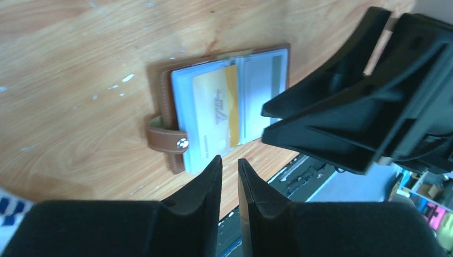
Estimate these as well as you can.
the card holder at (169, 141) distance (gripper tips)	68 millimeters.
